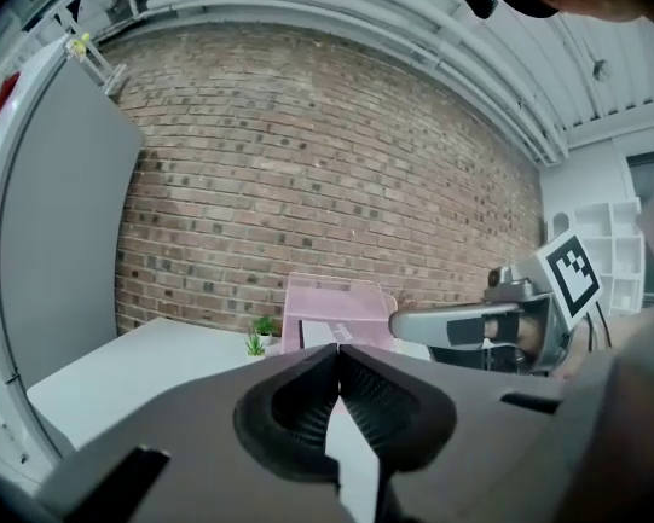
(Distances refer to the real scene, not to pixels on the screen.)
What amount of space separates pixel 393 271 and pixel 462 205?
640 millimetres

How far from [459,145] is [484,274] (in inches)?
34.90

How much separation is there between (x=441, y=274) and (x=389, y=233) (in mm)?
402

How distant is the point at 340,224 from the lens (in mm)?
753

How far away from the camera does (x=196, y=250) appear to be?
0.629 metres

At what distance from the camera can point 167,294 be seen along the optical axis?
605 millimetres

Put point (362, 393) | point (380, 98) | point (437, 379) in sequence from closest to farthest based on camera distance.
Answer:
point (437, 379) → point (362, 393) → point (380, 98)

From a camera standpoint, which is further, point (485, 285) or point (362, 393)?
point (485, 285)

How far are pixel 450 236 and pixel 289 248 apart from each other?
2.840 ft

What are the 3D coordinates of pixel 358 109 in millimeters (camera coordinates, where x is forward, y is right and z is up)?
(745, 153, 769)

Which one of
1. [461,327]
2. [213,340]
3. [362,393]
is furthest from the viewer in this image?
[213,340]

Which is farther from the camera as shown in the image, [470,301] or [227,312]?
[470,301]

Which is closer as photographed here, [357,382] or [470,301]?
[357,382]

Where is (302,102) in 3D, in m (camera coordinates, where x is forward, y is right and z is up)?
(0.684, -0.120, 0.748)

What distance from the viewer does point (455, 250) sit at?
0.910 metres

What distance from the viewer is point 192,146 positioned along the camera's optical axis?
1.948 ft

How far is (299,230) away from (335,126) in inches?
20.64

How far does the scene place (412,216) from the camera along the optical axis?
0.833 m

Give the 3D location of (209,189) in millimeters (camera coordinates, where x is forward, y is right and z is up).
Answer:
(628, -469, 285)

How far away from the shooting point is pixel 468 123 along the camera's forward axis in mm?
937

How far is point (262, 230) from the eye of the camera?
0.685 m

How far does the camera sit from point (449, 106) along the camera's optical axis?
0.892 m

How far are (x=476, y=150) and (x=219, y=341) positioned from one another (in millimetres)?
1865
